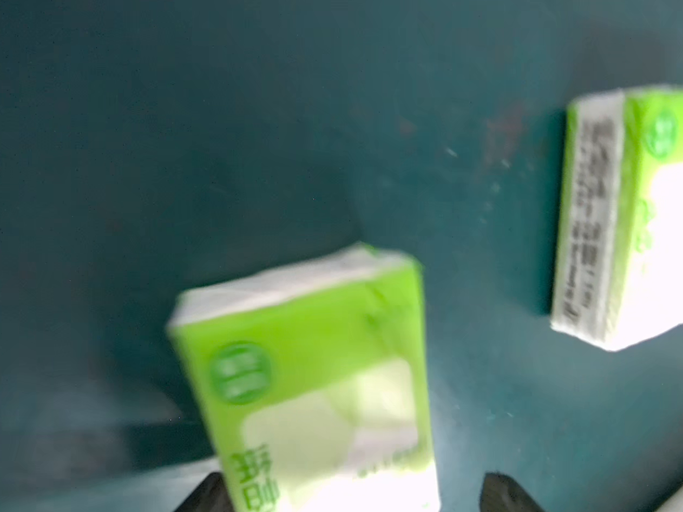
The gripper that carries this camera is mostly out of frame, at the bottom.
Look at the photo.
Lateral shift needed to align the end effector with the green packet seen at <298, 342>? Left by 0.5 inches
